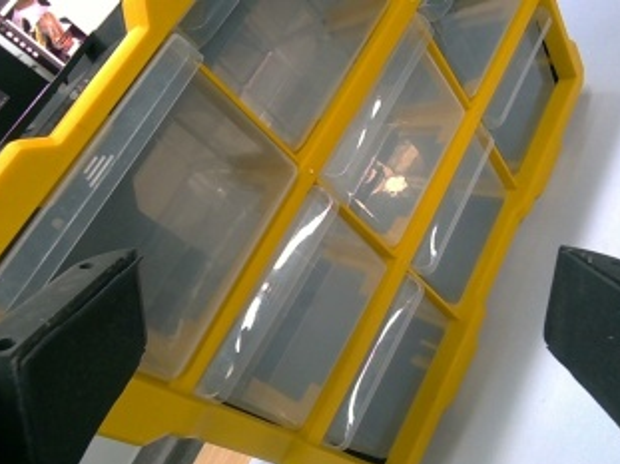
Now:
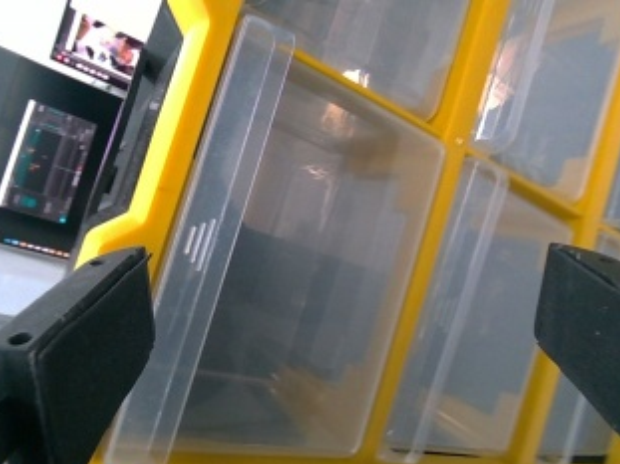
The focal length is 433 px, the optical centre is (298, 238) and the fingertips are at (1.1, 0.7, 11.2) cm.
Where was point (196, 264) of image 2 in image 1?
[90, 182]
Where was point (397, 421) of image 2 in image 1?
[212, 376]
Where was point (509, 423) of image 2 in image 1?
[308, 407]
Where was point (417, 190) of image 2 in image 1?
[272, 198]
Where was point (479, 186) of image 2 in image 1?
[317, 207]
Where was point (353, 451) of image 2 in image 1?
[173, 376]
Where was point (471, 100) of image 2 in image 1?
[327, 146]
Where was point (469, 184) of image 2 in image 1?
[312, 204]
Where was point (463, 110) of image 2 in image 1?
[319, 151]
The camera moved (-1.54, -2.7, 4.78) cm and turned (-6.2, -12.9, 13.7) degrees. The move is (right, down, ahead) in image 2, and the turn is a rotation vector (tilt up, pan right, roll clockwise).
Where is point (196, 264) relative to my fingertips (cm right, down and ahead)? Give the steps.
Same point in image 1: (90, 182)
Lens distortion: small
Without the rotation = (90, 182) rotated by (6.2, 12.9, -13.7) degrees = (185, 177)
Shift in y = 177 - 264 = -87 px
Pixels from centre = 177 - 238 = -61 px
Depth = (focal length * move down - pixels from centre * move ahead) / shift = (433 * (-2.7) - (-61) * 4.78) / (-87) = (-1169.1 - (-291.58)) / (-87) = -877.52 / (-87) = 10.1 cm
Right of the camera = (x - centre x) * depth / focal length = (196 - 298) * 10.1 / 433 = -2.4 cm
Down from the camera = (y - centre y) * depth / focal length = (264 - 238) * 10.1 / 433 = 0.6 cm
Offset = (right, down, depth) - fingertips = (-2.4, 0.6, 10.1) - (1.1, 0.7, 11.2) = (-3.5, -0.1, -1.1) cm
If I closed now, would that point be between the fingertips? maybe
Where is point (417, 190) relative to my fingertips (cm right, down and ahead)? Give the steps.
Same point in image 1: (272, 198)
Lens distortion: small
Without the rotation = (272, 198) rotated by (6.2, 12.9, -13.7) degrees = (355, 145)
Shift in x = 355 - 417 = -62 px
Pixels from centre = 355 - 298 = 57 px
Depth = (focal length * move right - pixels from centre * move ahead) / shift = (433 * (-1.54) - 57 * 4.78) / (-62) = (-666.82 - 272.46) / (-62) = -939.28 / (-62) = 15.1 cm
Right of the camera = (x - centre x) * depth / focal length = (417 - 298) * 15.1 / 433 = 4.1 cm
Down from the camera = (y - centre y) * depth / focal length = (190 - 238) * 15.1 / 433 = -1.7 cm
Offset = (right, down, depth) - fingertips = (4.1, -1.7, 15.1) - (1.1, 0.7, 11.2) = (3.0, -2.4, 3.9) cm
If I closed now, would that point be between the fingertips? no
